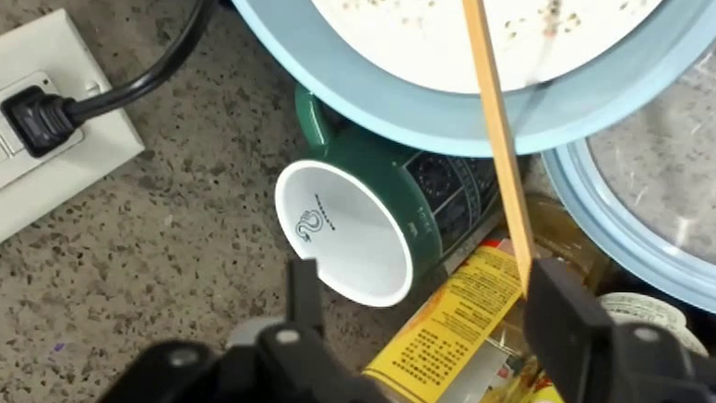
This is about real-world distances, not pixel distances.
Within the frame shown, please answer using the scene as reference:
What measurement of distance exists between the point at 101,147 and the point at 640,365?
24.3 centimetres

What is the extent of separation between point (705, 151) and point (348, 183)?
16.2 centimetres

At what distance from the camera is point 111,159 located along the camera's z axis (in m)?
0.296

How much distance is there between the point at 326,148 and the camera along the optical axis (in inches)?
12.97

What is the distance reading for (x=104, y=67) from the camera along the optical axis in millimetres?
299

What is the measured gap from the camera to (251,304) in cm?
35.9

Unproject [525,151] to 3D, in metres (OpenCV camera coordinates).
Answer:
(0.060, -0.018, 0.253)

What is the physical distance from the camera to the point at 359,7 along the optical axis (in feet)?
1.021

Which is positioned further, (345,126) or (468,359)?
(345,126)

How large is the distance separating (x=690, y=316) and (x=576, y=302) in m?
0.239

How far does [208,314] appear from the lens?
1.108ft

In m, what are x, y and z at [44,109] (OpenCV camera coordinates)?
(-0.118, -0.035, 0.248)

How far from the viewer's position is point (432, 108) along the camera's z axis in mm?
288

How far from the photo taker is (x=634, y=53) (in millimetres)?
228

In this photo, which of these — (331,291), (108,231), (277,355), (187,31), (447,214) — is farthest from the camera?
(331,291)

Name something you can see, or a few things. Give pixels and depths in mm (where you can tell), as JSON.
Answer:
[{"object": "plugged-in cord", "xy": [154, 68]}, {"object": "bowl", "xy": [346, 64], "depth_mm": 312}, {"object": "green mug", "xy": [365, 218]}, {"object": "chopstick", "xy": [489, 78], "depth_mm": 240}]

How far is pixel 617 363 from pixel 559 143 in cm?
13.4

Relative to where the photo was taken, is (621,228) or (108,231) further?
(621,228)
